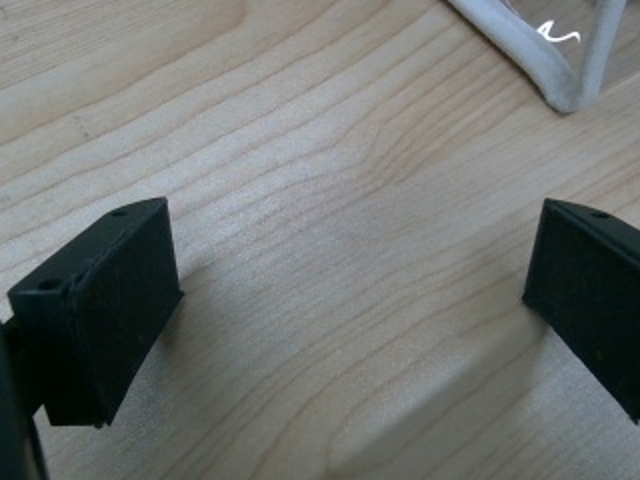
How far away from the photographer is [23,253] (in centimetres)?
10.6

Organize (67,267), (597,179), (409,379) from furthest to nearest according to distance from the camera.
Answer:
(597,179) > (409,379) > (67,267)

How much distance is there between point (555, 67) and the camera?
4.96 inches

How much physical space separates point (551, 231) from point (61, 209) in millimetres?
115

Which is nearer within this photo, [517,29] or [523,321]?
[523,321]

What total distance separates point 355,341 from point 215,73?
8.8 cm

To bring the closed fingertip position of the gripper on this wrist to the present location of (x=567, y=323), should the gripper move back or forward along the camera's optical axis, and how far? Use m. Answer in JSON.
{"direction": "back", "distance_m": 0.027}

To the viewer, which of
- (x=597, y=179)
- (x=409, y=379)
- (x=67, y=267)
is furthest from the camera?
(x=597, y=179)

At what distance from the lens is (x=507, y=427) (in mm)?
91

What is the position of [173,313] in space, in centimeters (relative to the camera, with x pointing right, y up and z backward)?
(-3.4, -1.7, -10.1)

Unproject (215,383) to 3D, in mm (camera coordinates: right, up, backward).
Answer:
(-23, -31, -94)

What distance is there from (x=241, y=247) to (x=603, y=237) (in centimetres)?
7.6

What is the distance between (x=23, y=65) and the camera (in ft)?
0.427

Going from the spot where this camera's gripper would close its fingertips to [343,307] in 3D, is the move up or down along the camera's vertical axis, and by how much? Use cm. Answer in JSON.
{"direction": "down", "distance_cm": 2.0}

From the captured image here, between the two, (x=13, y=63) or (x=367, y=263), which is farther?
(x=13, y=63)

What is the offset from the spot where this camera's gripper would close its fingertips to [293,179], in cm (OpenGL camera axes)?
(-1.3, 1.2, -0.8)

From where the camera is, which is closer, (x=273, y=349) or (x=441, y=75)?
(x=273, y=349)

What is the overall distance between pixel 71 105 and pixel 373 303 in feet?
0.334

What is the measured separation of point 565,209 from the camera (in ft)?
0.270

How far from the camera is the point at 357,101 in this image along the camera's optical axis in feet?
0.413

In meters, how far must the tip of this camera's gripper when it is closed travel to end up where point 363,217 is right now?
0.006

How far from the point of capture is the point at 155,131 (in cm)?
12.1

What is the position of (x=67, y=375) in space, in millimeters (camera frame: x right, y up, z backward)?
(-36, -19, -61)

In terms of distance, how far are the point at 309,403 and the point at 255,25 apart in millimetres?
114

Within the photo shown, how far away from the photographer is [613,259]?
6.9 cm

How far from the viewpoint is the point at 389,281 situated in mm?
104
